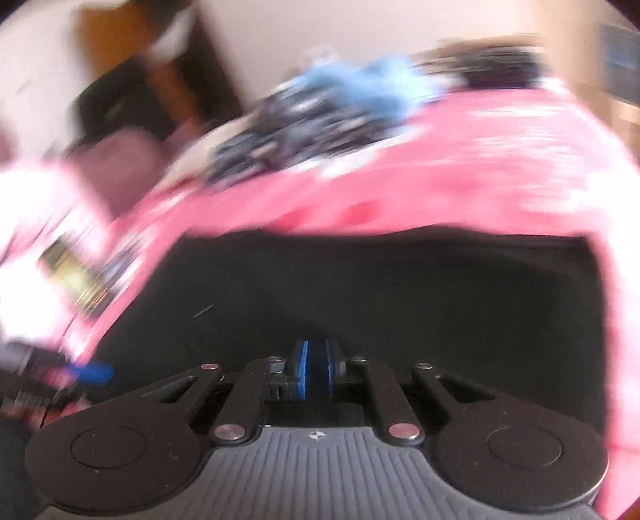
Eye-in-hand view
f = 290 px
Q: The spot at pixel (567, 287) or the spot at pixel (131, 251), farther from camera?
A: the spot at pixel (131, 251)
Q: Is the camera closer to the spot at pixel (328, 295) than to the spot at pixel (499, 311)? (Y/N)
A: N
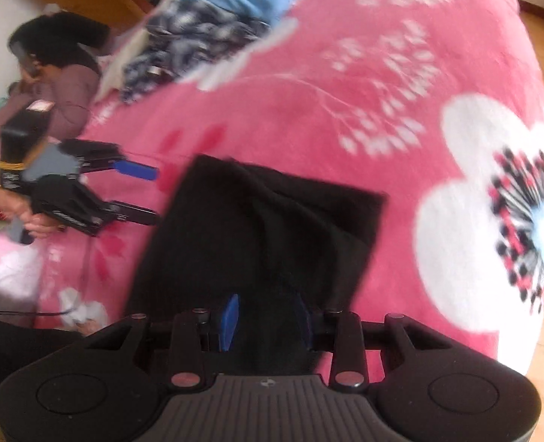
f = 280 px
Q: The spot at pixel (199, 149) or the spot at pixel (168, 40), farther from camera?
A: the spot at pixel (168, 40)
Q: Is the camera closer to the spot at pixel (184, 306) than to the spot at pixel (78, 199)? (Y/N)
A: N
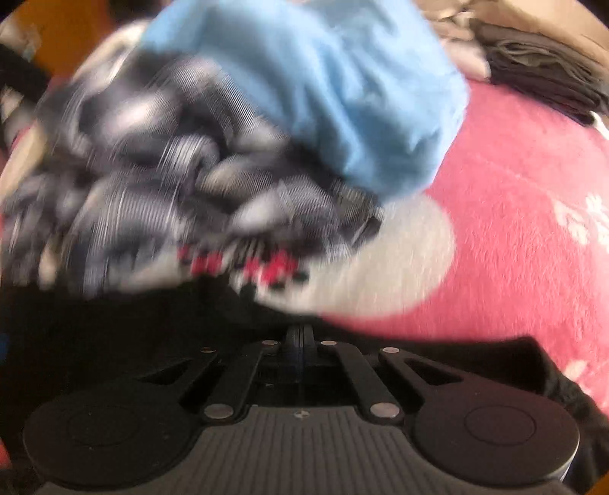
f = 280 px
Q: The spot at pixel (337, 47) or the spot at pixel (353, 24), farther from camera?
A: the spot at pixel (353, 24)
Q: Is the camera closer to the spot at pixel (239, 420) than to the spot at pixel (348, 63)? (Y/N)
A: Y
